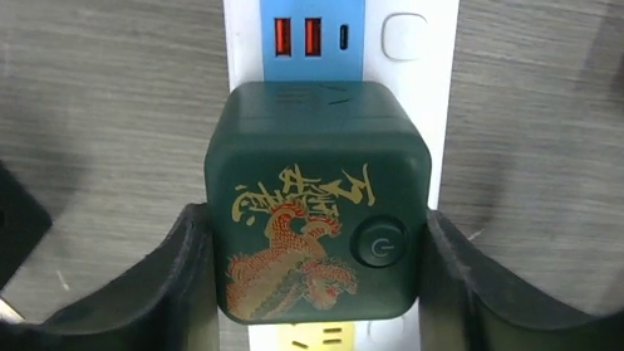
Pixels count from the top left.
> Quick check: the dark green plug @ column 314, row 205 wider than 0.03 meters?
yes
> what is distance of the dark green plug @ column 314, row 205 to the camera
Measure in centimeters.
12 centimeters
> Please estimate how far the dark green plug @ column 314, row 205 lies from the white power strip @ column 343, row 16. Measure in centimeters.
7 centimeters
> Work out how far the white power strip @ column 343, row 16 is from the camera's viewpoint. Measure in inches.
6 inches
